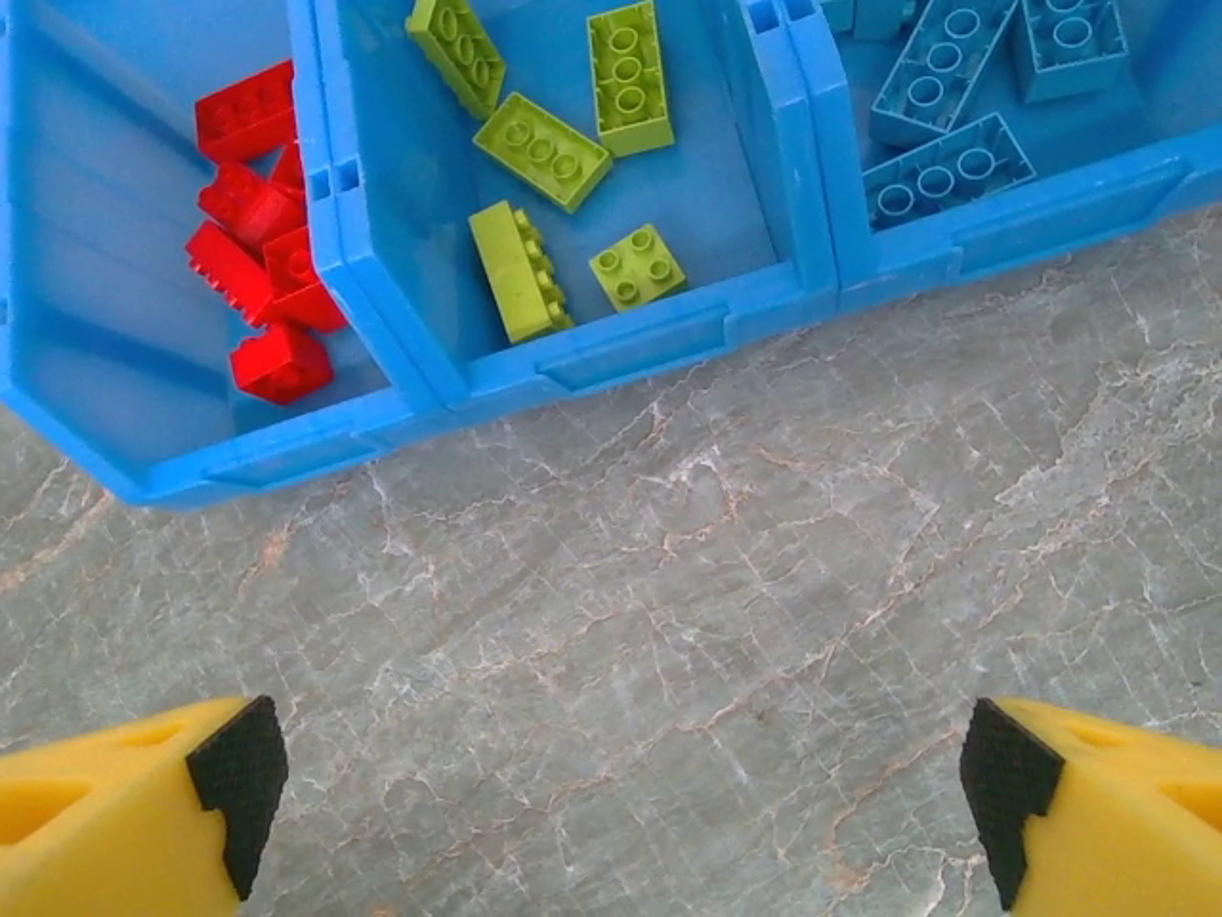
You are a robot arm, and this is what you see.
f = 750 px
viewer distance to the green brick at pixel (554, 157):
34.2 cm
width across the green brick at pixel (554, 157):
3.2 cm
the green brick at pixel (554, 157) ↔ the yellow-green brick at pixel (520, 268) distance:
6.6 cm
